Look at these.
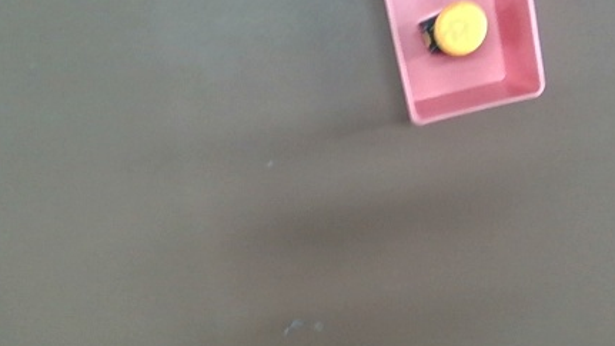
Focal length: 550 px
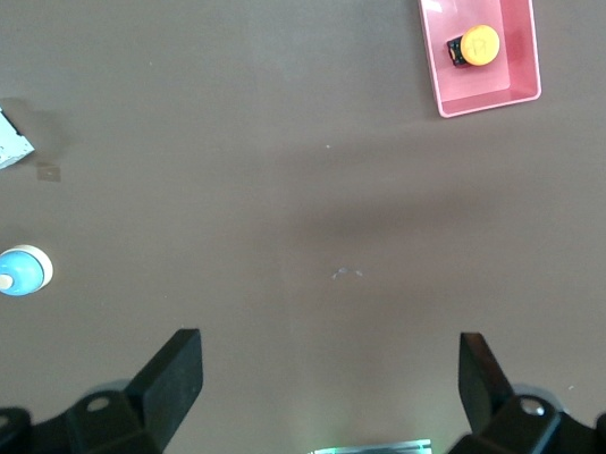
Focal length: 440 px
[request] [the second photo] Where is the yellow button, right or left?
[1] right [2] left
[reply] [1] right
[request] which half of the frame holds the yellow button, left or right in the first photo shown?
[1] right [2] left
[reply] [1] right
